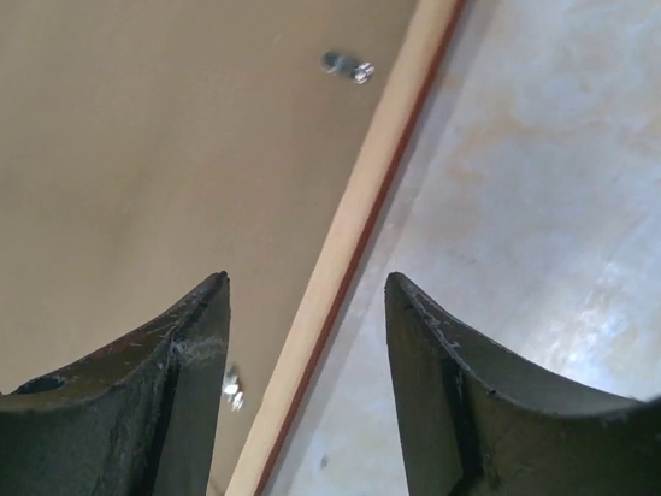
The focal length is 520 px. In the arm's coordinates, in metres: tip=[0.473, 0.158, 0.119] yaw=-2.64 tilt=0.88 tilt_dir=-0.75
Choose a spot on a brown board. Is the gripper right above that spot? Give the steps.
Brown board: at (146, 152)
Spot straight below the gripper: (385, 245)
Error right in the picture ~ -0.128 m
Error up in the picture ~ 0.044 m
Picture right, in the arm's axes = (cos(yaw), sin(yaw)) = (cos(-2.64), sin(-2.64)) = (-0.877, -0.481)
Picture up, in the arm's axes = (-sin(yaw), cos(yaw)) = (0.481, -0.877)
Move = error right * picture right + error up * picture up = -0.128 * (-0.877, -0.481) + 0.044 * (0.481, -0.877) = (0.133, 0.023) m
Goal = tip + move = (0.473, 0.158) + (0.133, 0.023) = (0.606, 0.181) m
Distance to move = sqrt(0.133**2 + 0.023**2) = 0.135 m
Lined up (within 0.02 m)? 0.135 >= 0.02, so no
